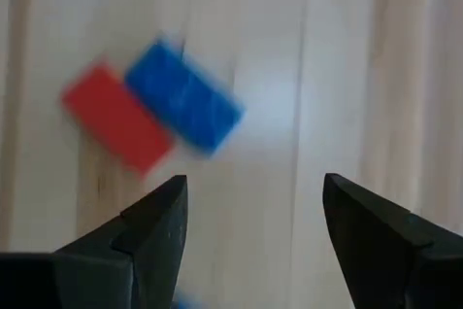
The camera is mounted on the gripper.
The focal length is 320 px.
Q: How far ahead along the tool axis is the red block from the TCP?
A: 2.6 in
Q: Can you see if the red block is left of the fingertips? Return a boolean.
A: True
